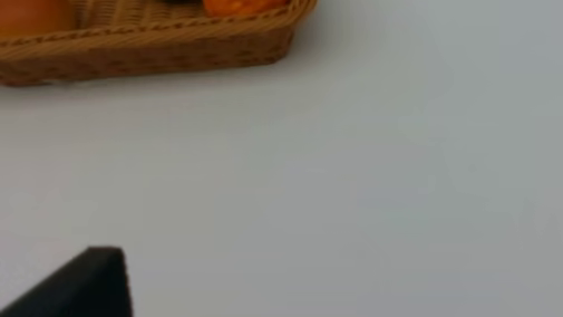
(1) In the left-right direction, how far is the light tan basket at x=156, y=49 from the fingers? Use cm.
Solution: Around 15.2 centimetres to the left.
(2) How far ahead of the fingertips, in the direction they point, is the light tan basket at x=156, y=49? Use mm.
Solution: 382 millimetres from the fingertips.
